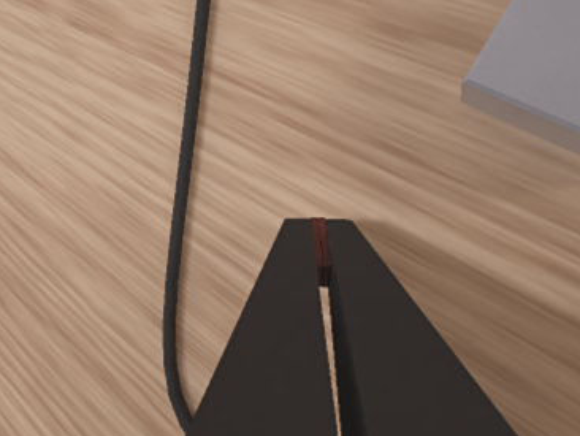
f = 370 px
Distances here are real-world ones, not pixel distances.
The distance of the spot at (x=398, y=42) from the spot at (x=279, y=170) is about 5 cm.
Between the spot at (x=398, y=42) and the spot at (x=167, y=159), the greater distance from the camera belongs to the spot at (x=167, y=159).
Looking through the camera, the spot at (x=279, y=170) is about 11 cm away.
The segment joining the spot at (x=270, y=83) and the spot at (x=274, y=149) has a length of 2 cm.
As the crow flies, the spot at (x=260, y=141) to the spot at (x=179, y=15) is 6 cm.
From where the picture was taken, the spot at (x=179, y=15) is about 12 cm away.
